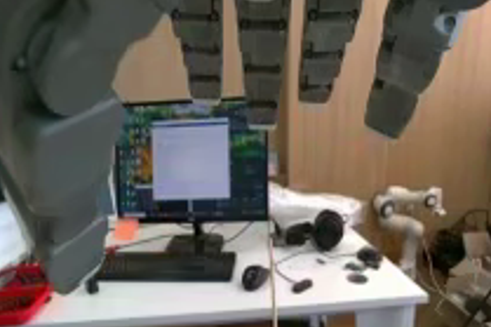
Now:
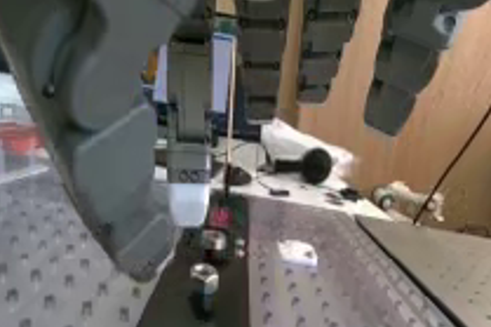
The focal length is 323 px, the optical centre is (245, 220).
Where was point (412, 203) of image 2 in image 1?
[411, 203]
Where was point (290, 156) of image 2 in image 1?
[298, 220]
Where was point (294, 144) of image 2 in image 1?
[302, 209]
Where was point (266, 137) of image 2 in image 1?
[274, 211]
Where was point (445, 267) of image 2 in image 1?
out of view
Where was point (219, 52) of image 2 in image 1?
[216, 138]
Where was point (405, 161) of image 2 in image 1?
[399, 161]
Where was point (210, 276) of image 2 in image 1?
out of view
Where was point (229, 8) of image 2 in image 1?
hidden
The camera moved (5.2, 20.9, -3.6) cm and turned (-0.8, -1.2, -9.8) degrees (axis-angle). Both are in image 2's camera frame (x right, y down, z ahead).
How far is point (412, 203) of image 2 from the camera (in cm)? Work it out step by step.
In image 1: (411, 203)
Lens distortion: small
Corrected for the turn = (411, 203) rotated by (0.8, 1.2, 9.8) degrees = (421, 228)
Parallax in y = 228 - 203 = 25 px
Pixels from centre = 228 - 220 = 8 px
Depth = (focal length * move down - pixels from centre * move ahead) / parallax = (323 * 20.9 - 8 * (-3.6)) / 25 = (6750.7 - (-28.8)) / 25 = 6779.5 / 25 = 271.2 cm
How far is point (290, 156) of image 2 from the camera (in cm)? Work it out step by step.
In image 1: (298, 220)
Lens distortion: small, but non-square pixels can throw off triangulation
Depth ~ 124.8 cm
